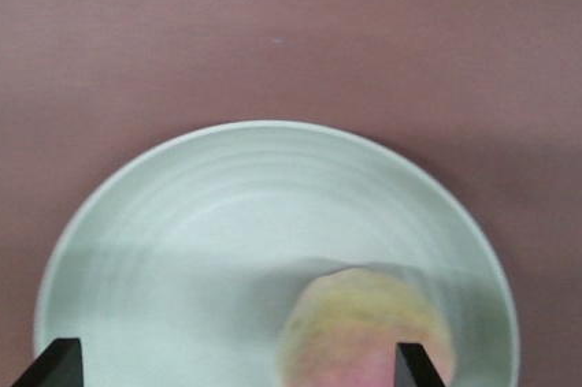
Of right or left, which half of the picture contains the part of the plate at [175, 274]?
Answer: left
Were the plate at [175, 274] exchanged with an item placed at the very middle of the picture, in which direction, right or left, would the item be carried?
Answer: left
